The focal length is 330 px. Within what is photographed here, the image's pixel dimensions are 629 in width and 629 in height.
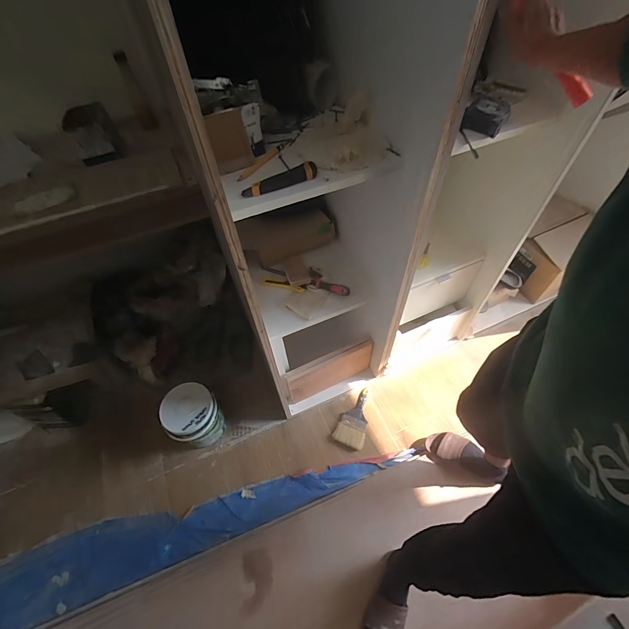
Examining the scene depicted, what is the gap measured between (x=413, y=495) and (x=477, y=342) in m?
0.681

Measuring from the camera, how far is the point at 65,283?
1.253m

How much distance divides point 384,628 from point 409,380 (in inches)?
29.78

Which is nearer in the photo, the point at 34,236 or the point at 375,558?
the point at 34,236

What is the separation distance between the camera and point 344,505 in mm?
1071

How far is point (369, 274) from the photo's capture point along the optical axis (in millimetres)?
959

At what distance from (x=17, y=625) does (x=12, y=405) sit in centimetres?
61.8

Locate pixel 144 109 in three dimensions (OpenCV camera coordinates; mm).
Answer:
(-514, -619, 1000)

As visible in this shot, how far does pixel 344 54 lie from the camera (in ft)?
2.471

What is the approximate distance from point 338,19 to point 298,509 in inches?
51.47

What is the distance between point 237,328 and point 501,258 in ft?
3.530

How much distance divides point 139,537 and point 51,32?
1.352 meters

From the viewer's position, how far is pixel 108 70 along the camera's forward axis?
0.832m

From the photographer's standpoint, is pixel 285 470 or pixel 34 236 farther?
pixel 285 470

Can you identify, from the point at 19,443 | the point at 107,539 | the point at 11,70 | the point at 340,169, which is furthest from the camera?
the point at 19,443

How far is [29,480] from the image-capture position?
1178 millimetres

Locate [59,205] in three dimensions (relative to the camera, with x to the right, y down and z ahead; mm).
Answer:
(-579, -248, 751)

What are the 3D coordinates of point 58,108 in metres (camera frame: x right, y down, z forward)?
(-0.734, -0.591, 0.948)

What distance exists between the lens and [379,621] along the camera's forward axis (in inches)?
32.76

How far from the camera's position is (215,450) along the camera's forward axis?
3.935ft

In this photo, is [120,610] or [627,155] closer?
[120,610]

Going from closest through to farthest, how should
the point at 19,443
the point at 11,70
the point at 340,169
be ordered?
the point at 340,169
the point at 11,70
the point at 19,443

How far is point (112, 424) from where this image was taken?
1309 millimetres
